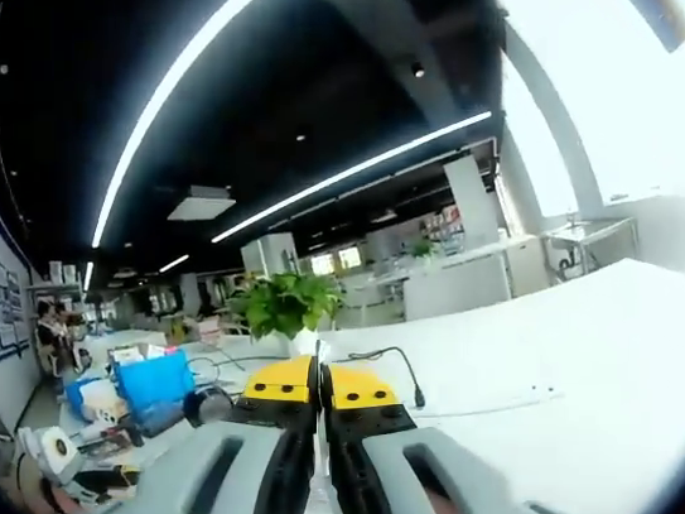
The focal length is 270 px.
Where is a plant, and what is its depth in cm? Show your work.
Position in the image: (286, 303)
Edge pixels: (285, 273), (285, 334)
Size in pixels = 334 − 273 = 61 px
Actual size ≈ 19.7 cm
Distance from the camera = focal length × actual size ÷ size in pixels = 270 × 19.7 ÷ 61 = 87.2 cm
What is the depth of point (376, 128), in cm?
327.5
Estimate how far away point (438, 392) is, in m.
0.403
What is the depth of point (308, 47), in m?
1.868
